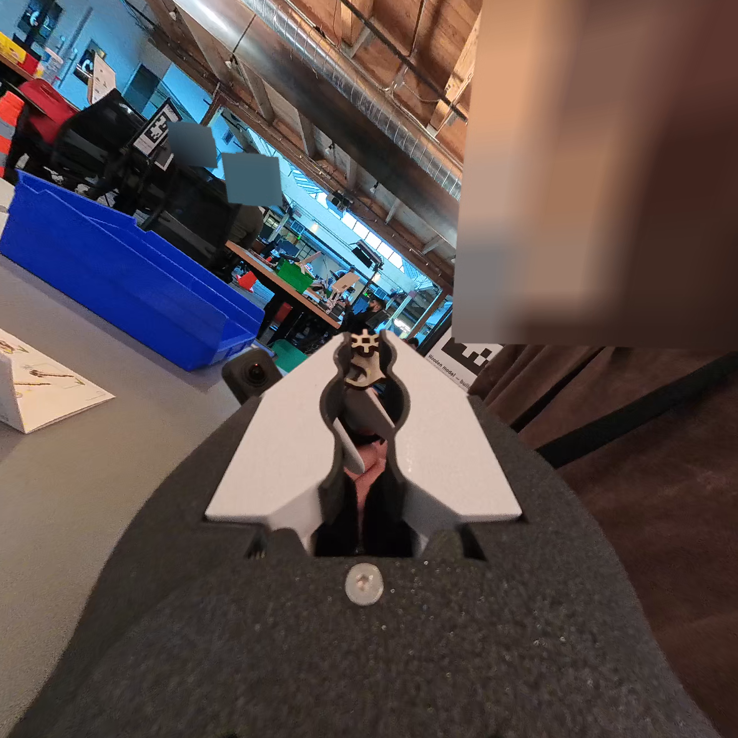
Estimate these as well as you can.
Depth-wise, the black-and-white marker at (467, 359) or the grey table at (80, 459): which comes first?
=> The grey table
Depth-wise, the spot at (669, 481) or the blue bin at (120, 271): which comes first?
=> The spot at (669, 481)
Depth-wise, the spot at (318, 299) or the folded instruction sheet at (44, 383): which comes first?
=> The folded instruction sheet at (44, 383)
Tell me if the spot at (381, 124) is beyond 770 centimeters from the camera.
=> No
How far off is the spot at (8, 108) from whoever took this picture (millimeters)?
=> 1249 millimeters
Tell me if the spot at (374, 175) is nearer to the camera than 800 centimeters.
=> Yes
